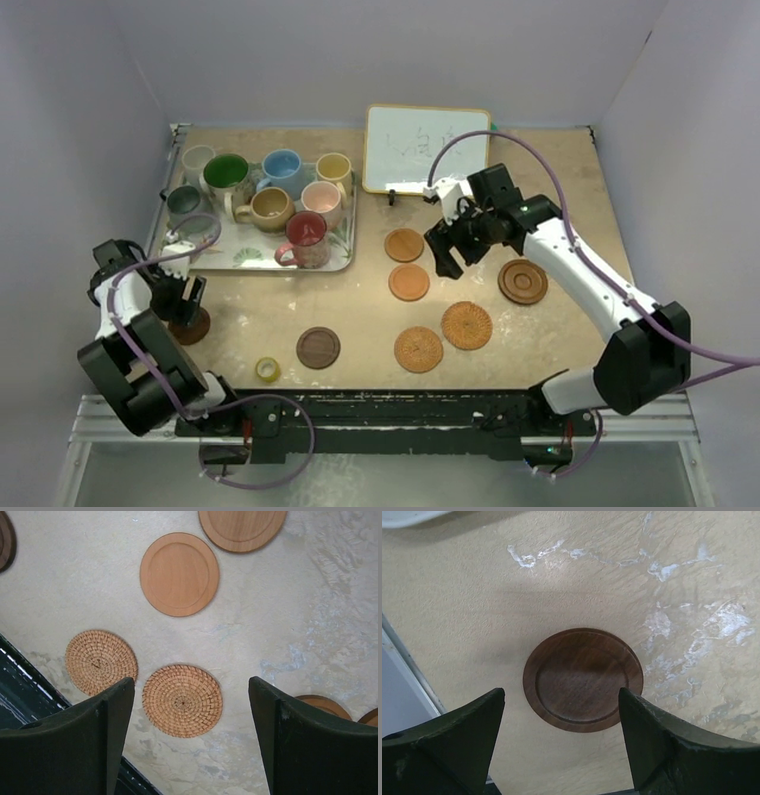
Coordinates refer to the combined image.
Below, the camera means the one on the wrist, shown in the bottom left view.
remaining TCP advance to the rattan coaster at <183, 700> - 65 millimeters.
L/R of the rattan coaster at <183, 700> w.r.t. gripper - Left.
